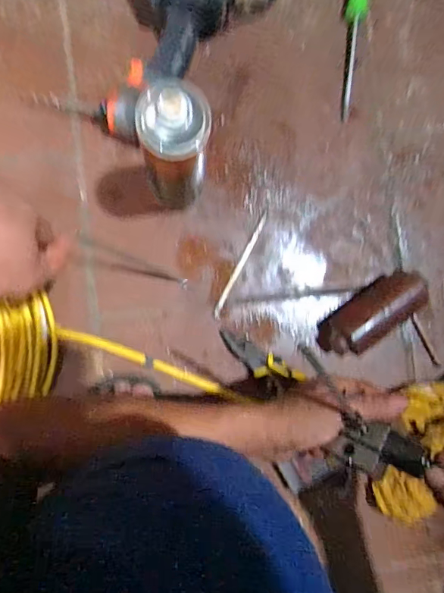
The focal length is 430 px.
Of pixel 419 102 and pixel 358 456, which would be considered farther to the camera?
pixel 419 102

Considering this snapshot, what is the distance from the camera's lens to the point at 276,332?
55.3 centimetres

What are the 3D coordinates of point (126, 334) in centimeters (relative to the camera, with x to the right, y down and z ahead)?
(-12.3, 4.9, 55.2)

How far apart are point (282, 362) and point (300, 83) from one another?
0.363 meters

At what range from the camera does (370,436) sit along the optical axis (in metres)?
0.372

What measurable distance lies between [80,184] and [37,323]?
179mm

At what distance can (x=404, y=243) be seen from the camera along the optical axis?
57.8 cm

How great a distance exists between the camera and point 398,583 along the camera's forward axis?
0.617m

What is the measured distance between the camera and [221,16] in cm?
51.8

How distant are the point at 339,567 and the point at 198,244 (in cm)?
43.5

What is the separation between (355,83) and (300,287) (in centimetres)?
28.6

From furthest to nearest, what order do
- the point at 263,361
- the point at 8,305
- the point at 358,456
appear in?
the point at 263,361 > the point at 8,305 > the point at 358,456

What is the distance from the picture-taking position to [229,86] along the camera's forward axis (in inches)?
22.00

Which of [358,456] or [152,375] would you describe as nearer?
[358,456]

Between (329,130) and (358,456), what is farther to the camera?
(329,130)

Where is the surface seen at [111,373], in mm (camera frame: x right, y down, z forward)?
(-136, 94, 529)

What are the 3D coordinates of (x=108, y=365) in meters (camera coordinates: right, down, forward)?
(-0.140, 0.086, 0.532)

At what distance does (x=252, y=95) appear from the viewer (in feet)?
1.842

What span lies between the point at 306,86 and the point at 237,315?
0.314 meters

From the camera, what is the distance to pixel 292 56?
56.6 cm

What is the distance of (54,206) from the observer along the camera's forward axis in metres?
0.544

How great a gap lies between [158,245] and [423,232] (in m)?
0.353

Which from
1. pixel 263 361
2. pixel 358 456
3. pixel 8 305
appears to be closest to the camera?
pixel 358 456
